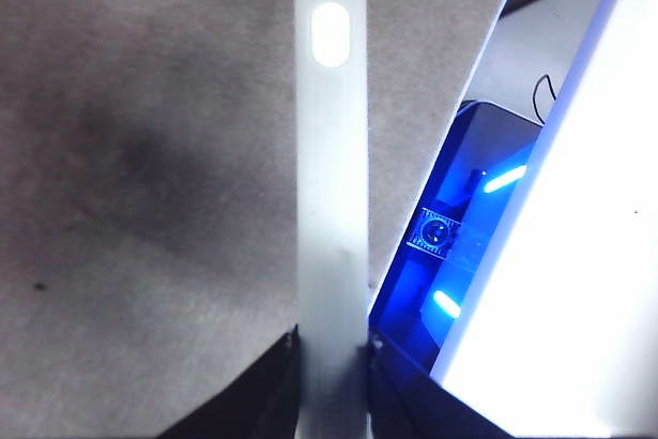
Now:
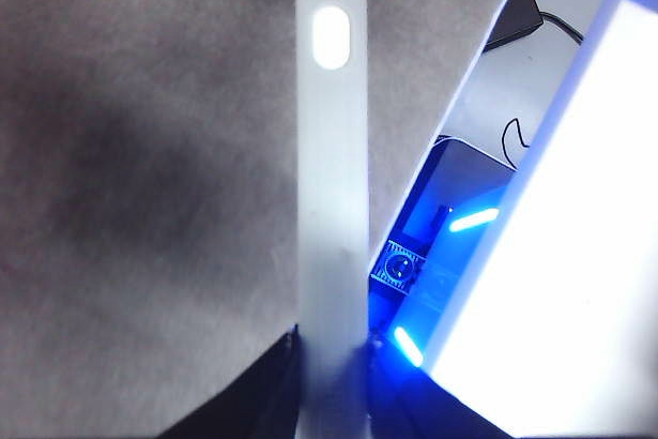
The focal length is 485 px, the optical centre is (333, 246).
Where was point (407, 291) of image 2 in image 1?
[444, 256]
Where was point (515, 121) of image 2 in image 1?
[545, 78]
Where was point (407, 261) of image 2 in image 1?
[442, 226]
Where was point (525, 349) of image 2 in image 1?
[578, 260]
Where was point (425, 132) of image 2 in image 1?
[469, 56]
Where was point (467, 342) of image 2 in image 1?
[520, 255]
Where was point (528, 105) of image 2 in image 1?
[555, 62]
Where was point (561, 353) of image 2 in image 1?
[613, 263]
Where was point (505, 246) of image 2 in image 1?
[553, 162]
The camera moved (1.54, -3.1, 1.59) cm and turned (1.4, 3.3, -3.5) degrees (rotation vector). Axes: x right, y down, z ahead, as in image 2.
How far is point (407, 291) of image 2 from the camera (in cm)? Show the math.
Same point in image 1: (444, 256)
Lens distortion: small
Without the rotation = (444, 256) rotated by (-1.4, -3.3, 3.5) degrees = (414, 274)
Disparity in y = 274 - 291 = -17 px
Pixels from centre = 274 - 246 = 28 px
Depth = (focal length · move down - pixels from centre · move ahead) / disparity = (485 · (-3.1) - 28 · 1.59) / (-17) = (-1503.5 - 44.52) / (-17) = -1548.02 / (-17) = 91.1 cm
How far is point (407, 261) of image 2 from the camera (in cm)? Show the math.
Same point in image 1: (442, 226)
Lens distortion: small
Without the rotation = (442, 226) rotated by (-1.4, -3.3, 3.5) degrees = (414, 244)
Disparity in y = 244 - 261 = -17 px
Pixels from centre = 244 - 246 = -2 px
Depth = (focal length · move down - pixels from centre · move ahead) / disparity = (485 · (-3.1) - (-2) · 1.59) / (-17) = (-1503.5 - (-3.18)) / (-17) = -1500.32 / (-17) = 88.3 cm
